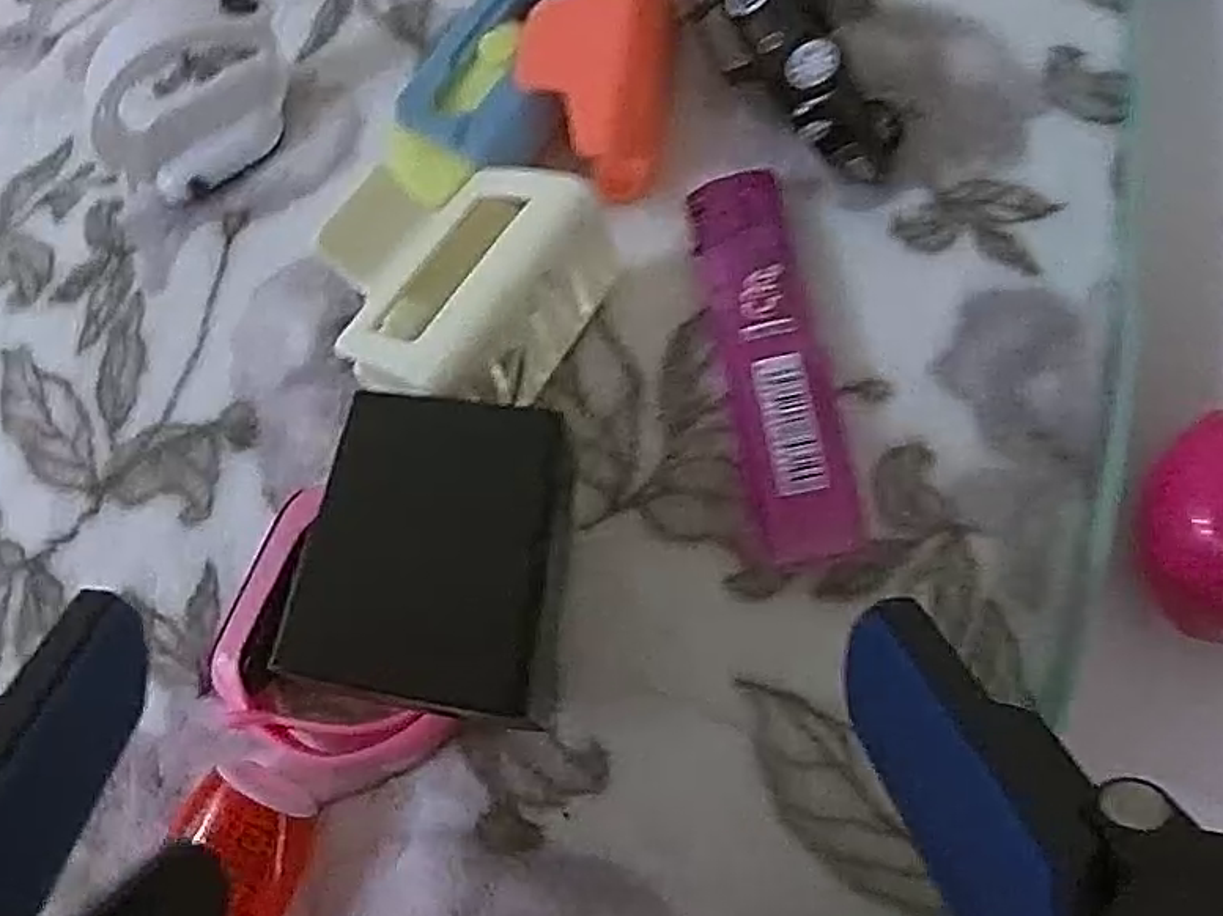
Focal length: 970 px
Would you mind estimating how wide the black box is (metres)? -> 0.041 m.
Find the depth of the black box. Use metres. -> 0.147 m.
